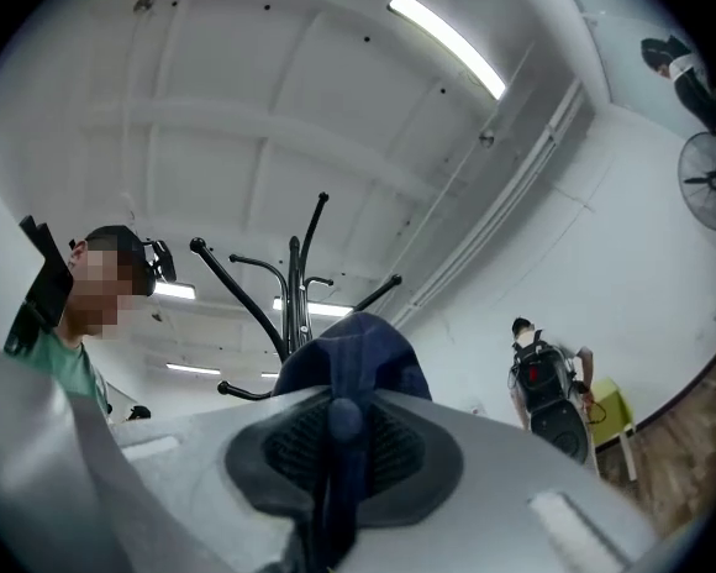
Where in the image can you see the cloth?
(357,348)

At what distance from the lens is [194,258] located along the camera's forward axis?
2.429m

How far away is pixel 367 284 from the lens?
3605mm

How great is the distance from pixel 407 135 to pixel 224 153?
232.5 cm

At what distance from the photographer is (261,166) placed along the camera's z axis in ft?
6.359

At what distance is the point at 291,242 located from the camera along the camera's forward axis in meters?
0.488

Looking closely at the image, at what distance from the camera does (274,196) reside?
225.9 cm

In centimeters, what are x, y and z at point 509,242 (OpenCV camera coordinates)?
(201.8, -59.7, 209.0)

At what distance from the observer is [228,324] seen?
336.7 centimetres

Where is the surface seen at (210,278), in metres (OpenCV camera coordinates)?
(-2.572, -0.160, 2.730)

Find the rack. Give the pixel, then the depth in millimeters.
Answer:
(294, 288), 354 millimeters

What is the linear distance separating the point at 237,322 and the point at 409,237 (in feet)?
12.377

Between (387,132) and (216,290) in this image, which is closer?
(387,132)

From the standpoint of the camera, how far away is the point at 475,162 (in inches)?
83.40

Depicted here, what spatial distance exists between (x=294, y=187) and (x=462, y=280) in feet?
9.100

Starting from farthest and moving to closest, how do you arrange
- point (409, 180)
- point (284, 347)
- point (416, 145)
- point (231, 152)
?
point (409, 180) → point (416, 145) → point (231, 152) → point (284, 347)

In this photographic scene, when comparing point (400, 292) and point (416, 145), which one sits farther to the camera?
point (400, 292)

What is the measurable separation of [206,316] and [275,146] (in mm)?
3370

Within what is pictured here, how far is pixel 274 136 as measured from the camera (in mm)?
1742
